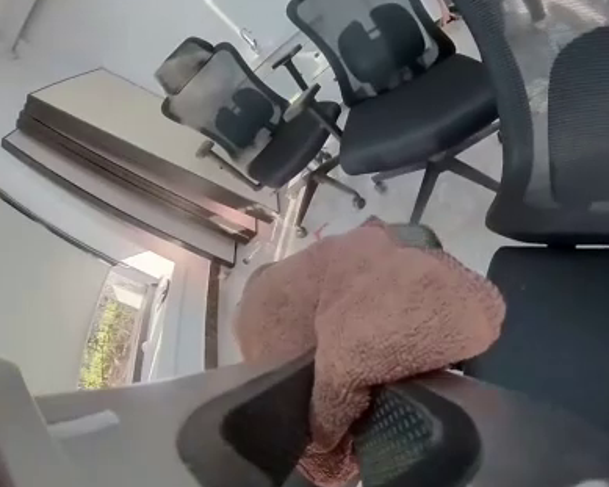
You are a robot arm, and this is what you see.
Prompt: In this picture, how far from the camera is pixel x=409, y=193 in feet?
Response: 3.4ft

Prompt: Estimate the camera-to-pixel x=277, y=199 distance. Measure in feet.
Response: 6.1ft

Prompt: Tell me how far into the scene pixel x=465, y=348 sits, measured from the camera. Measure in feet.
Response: 0.2ft

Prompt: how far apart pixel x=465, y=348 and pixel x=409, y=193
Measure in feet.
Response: 3.6ft

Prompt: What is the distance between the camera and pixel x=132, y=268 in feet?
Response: 5.4ft

